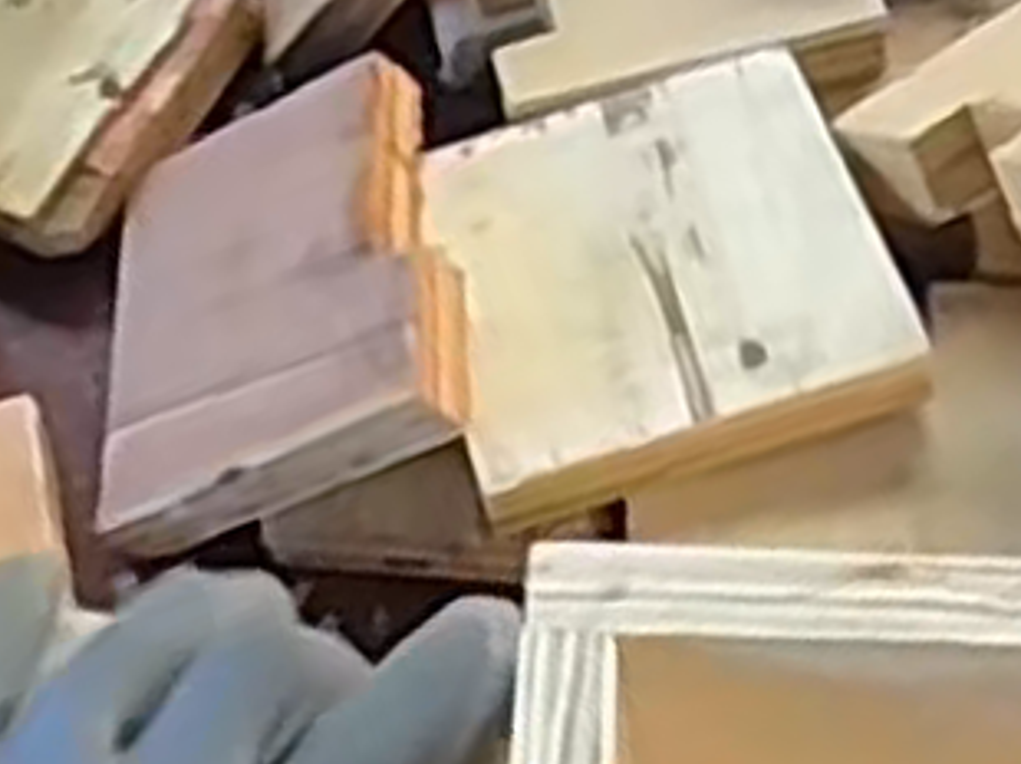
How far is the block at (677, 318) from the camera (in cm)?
46.4
